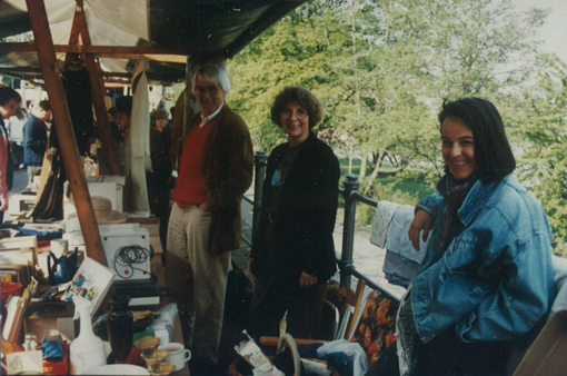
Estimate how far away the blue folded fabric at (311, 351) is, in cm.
250.4
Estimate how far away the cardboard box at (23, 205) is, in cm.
528.9
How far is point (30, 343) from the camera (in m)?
1.478
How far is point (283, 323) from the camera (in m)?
3.307
